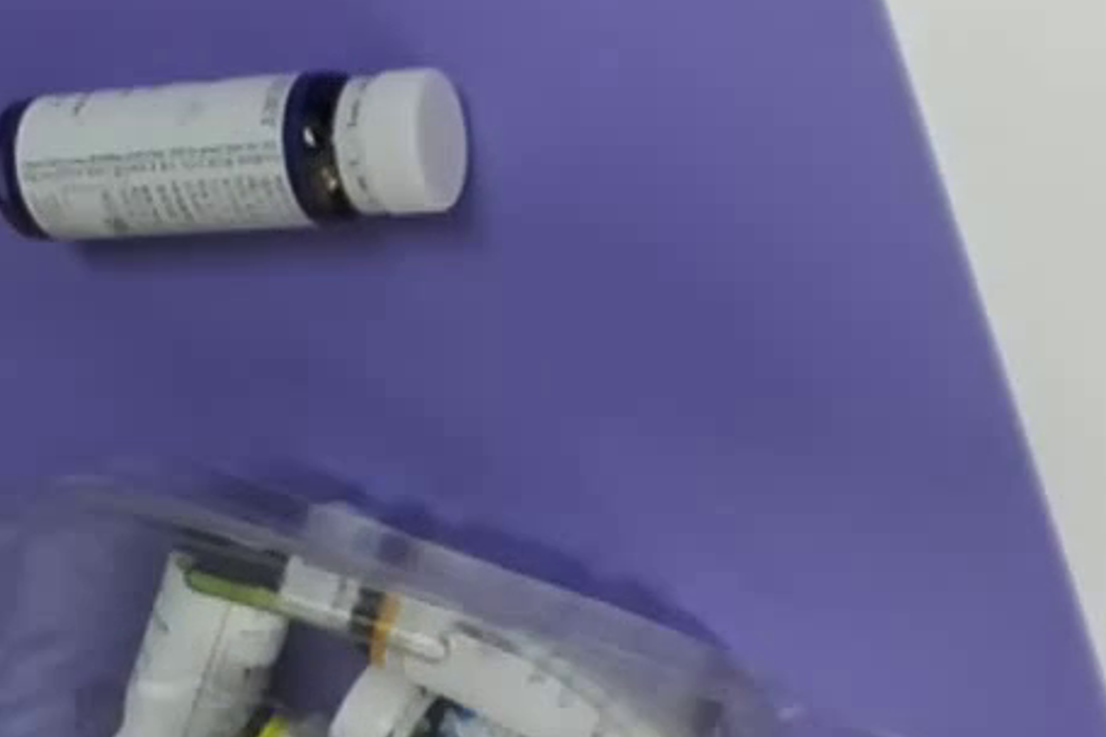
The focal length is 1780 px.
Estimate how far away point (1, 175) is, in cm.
29.8
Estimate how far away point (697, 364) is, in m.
0.291
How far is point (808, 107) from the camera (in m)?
0.271
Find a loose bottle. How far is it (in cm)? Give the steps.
Position in the image: (173, 153)
Endpoints: (225, 79), (235, 234)
Size in the image = sqrt((235 - 225)^2 + (234 - 79)^2) = 155 px
True size ≈ 2.4 cm
Depth = focal length * true size / size in the image = 1780 * 2.4 / 155 = 27.6 cm
